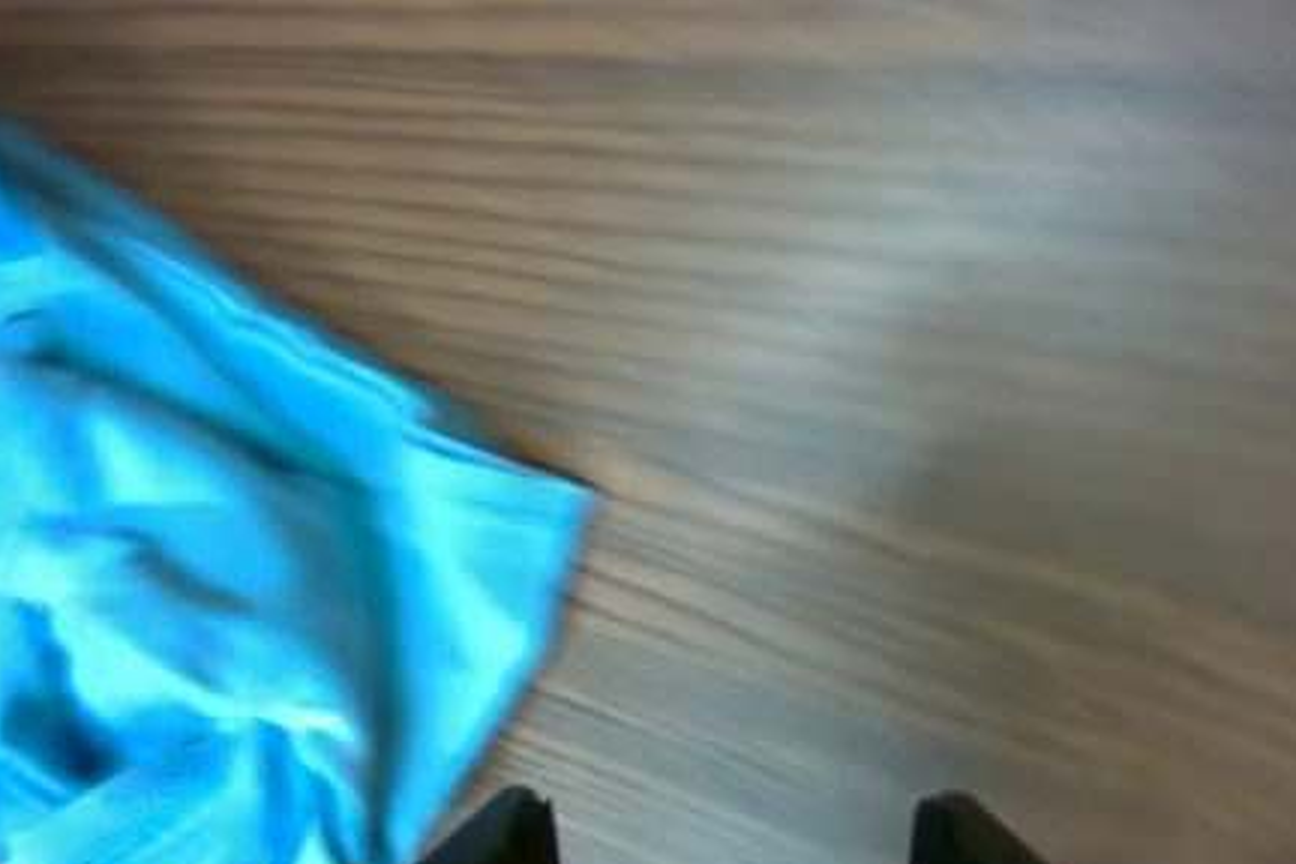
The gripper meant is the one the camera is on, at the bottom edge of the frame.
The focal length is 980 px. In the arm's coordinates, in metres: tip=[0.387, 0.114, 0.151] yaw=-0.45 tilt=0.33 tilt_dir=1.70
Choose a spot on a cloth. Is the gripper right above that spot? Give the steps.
Cloth: at (175, 562)
Where the gripper would land: (847, 528)
Error right in the picture: about -0.162 m
Error up in the picture: about -0.009 m
Picture right, in the arm's axes = (cos(yaw), sin(yaw)) = (cos(-0.45), sin(-0.45)) = (0.900, -0.435)
Picture up, in the arm's axes = (-sin(yaw), cos(yaw)) = (0.435, 0.900)
Move = error right * picture right + error up * picture up = -0.162 * (0.900, -0.435) + (-0.009) * (0.435, 0.900) = (-0.150, 0.062) m
New position = tip + move = (0.387, 0.114) + (-0.150, 0.062) = (0.237, 0.176) m
Distance to move = sqrt((-0.150)^2 + 0.062^2) = 0.162 m
Lined up (within 0.02 m)? 0.162 >= 0.02, so no
